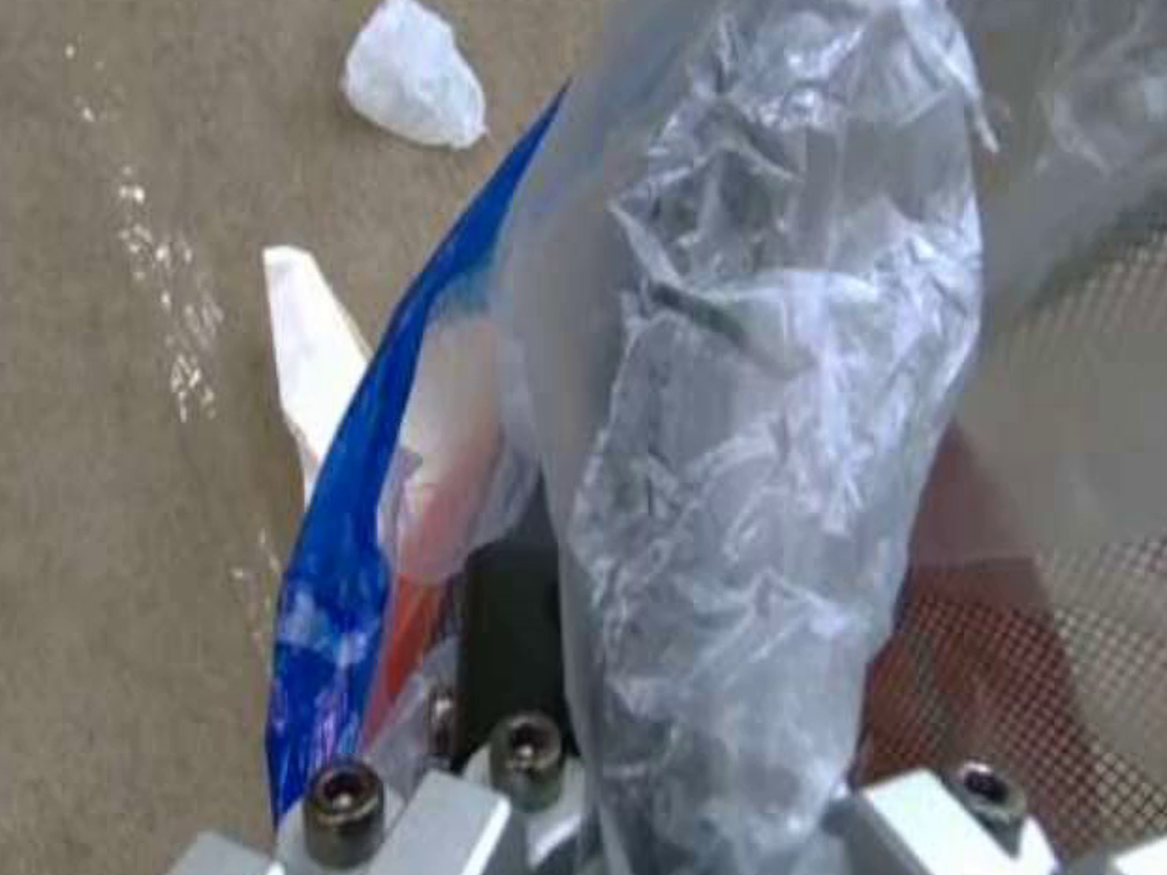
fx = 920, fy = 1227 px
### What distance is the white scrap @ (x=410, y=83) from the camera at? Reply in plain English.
From the viewpoint of this photo, the white scrap @ (x=410, y=83) is 60.3 centimetres away.

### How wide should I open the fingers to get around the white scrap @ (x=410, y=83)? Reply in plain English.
The breadth of the white scrap @ (x=410, y=83) is about 9.8 centimetres.

